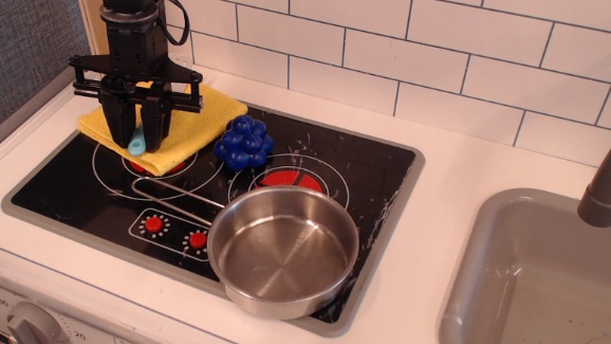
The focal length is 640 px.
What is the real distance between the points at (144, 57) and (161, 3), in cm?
4.5
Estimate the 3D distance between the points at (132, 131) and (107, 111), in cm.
3.7
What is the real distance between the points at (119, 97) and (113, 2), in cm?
7.4
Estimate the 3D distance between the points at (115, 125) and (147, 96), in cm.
3.7
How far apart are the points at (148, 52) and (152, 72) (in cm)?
1.7
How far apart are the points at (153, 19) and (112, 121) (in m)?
0.090
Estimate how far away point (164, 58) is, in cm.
49.1
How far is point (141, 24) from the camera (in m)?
0.439
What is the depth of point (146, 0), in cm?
44.0
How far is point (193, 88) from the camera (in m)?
0.475
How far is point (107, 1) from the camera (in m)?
0.437
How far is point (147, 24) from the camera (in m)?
0.450
